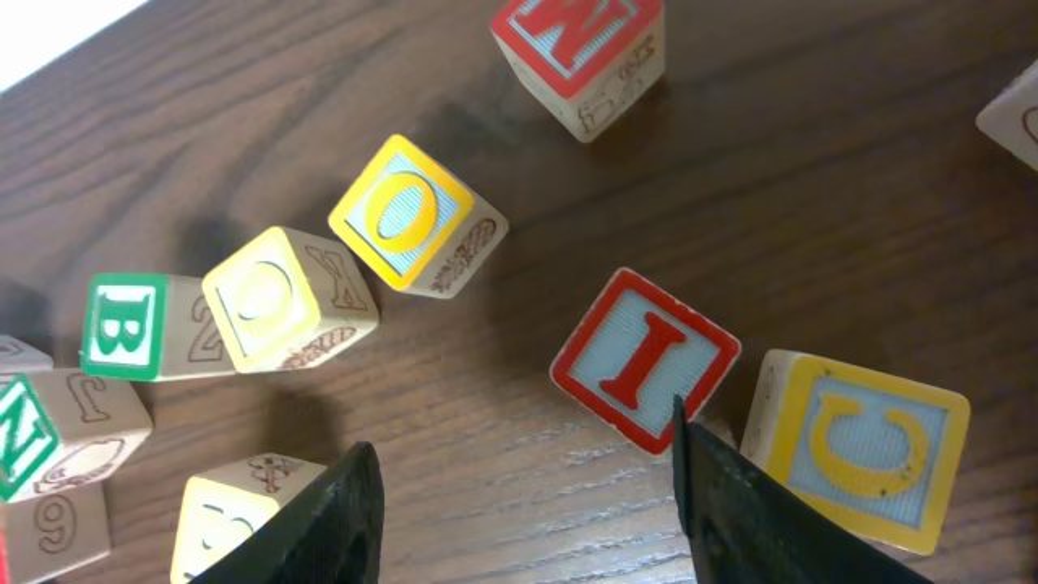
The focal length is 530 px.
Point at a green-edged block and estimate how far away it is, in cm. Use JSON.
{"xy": [124, 323], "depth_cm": 14.9}
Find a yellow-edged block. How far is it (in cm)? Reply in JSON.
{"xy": [412, 219], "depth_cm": 12.7}
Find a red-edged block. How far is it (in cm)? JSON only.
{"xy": [646, 351], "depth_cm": 10.9}
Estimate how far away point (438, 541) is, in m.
0.149
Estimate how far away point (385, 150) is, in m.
0.131
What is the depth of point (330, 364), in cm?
16.3
